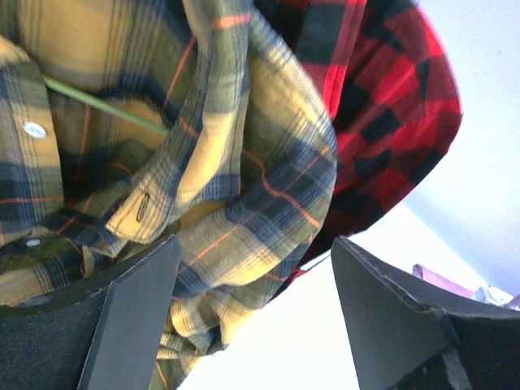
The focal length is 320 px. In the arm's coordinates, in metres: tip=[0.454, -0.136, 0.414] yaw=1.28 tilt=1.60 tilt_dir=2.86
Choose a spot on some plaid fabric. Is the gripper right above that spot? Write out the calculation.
Plaid fabric: pixel (239, 179)
Spot straight below the gripper: (173, 381)
Error right in the image: about -0.004 m
Error up in the image: about 0.062 m
Image right, in the arm's axes = (cos(yaw), sin(yaw)) = (cos(1.28), sin(1.28)) = (0.287, 0.958)
Image up, in the arm's axes = (-sin(yaw), cos(yaw)) = (-0.958, 0.287)
Move = error right * image right + error up * image up = -0.004 * (0.287, 0.958) + 0.062 * (-0.958, 0.287) = (-0.061, 0.014) m
Target = tip + move = (0.454, -0.136) + (-0.061, 0.014) = (0.393, -0.122) m
Length of the move = sqrt((-0.061)^2 + 0.014^2) = 0.063 m
Lined up (within 0.02 m)? 0.063 >= 0.02, so no
